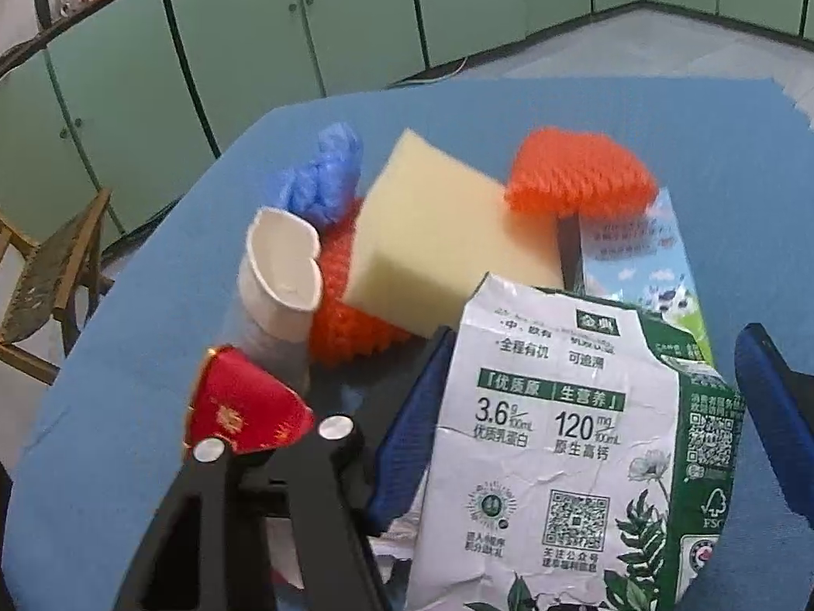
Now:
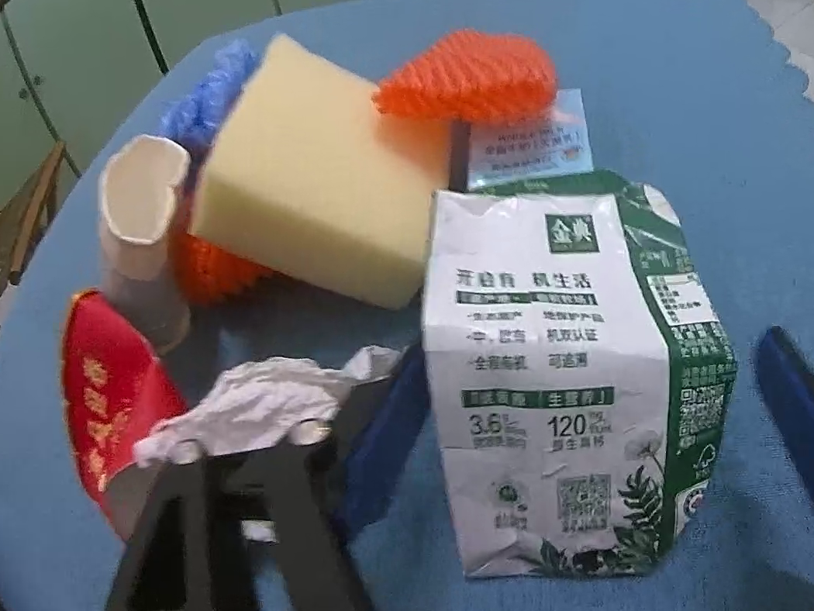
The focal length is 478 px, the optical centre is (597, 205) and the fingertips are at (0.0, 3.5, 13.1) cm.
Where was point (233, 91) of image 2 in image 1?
[348, 173]
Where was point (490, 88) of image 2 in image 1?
[606, 192]
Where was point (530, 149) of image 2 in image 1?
[631, 237]
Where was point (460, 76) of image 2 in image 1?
[579, 181]
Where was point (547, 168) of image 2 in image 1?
[647, 254]
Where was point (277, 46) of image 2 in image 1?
[405, 141]
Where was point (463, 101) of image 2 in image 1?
[583, 201]
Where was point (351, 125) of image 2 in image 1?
[478, 214]
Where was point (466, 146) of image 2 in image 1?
[578, 234]
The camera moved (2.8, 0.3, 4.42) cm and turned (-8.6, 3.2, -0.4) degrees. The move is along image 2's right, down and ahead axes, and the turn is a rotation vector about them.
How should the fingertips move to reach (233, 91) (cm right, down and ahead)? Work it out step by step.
Match in image 1: (348, 173)
Lens distortion: too large to triangulate
Estimated depth ≈ 17.7 cm
Right of the camera ≈ -17.7 cm
Down from the camera ≈ -5.5 cm
From the fingertips = (right, down, depth) - fingertips = (-17.7, -5.5, 17.7) - (0.0, 3.5, 13.1) = (-17.7, -9.0, 4.6) cm
Would the fingertips close on that exact spot? no
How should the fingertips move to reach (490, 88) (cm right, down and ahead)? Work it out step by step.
Match in image 1: (606, 192)
Lens distortion: small
Corrected for the turn = (606, 192) rotated by (8.6, -3.2, 0.4) degrees = (580, 119)
Shift in x = 580 - 490 = 90 px
Pixels from centre = 580 - 597 = -17 px
Depth = (focal length × move right - pixels from centre × move ahead) / shift = (478 × 2.8 - (-17) × 4.42) / 90 = (1338.4 - (-75.14)) / 90 = 1413.54 / 90 = 15.7 cm
Right of the camera ≈ -3.7 cm
Down from the camera ≈ -4.0 cm
From the fingertips = (right, down, depth) - fingertips = (-3.7, -4.0, 15.7) - (0.0, 3.5, 13.1) = (-3.7, -7.5, 2.6) cm
Would the fingertips close on that exact spot? no
